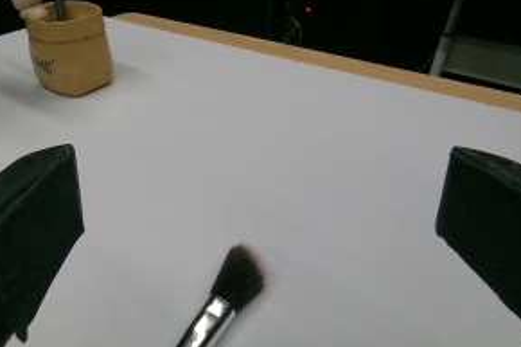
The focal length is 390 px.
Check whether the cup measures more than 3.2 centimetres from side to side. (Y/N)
Y
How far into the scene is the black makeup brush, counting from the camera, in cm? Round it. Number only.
19
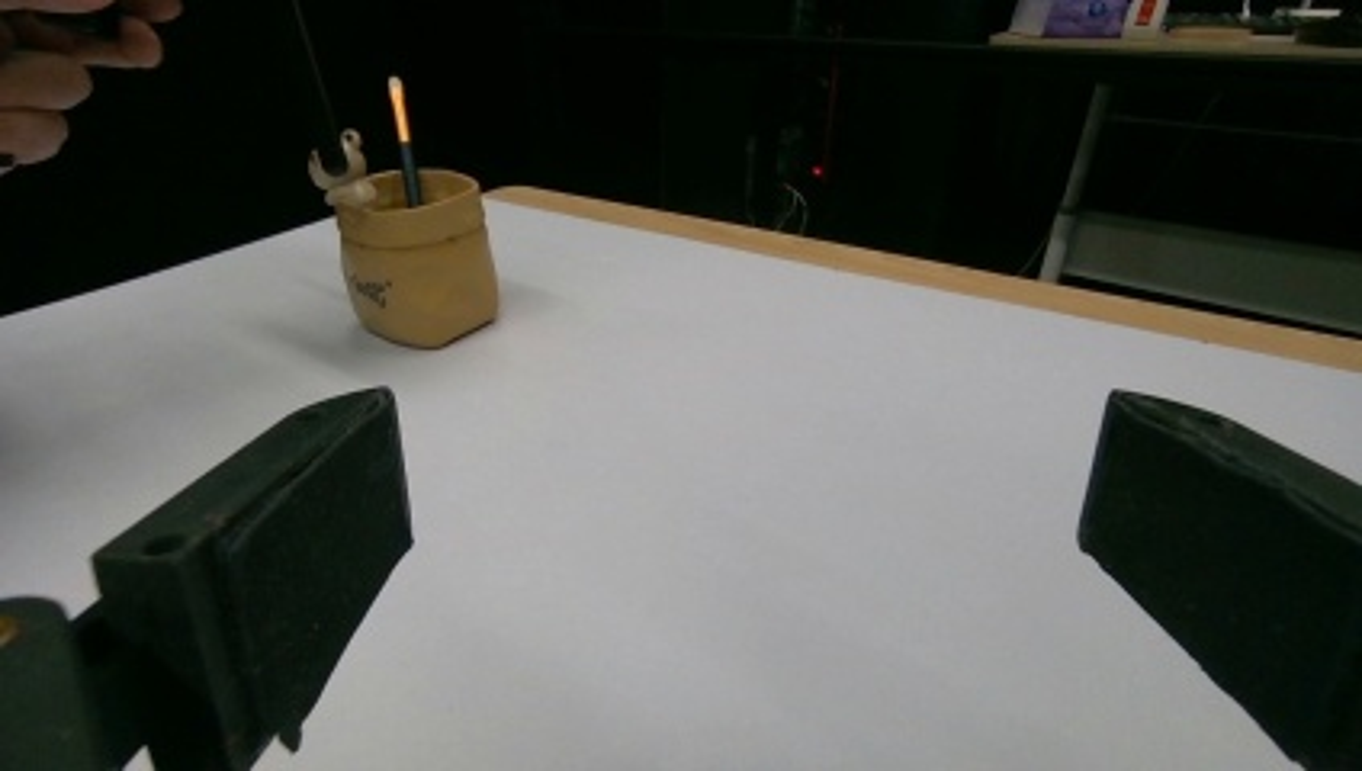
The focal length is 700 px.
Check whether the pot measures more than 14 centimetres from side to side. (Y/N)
N
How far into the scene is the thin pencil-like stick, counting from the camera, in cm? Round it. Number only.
37
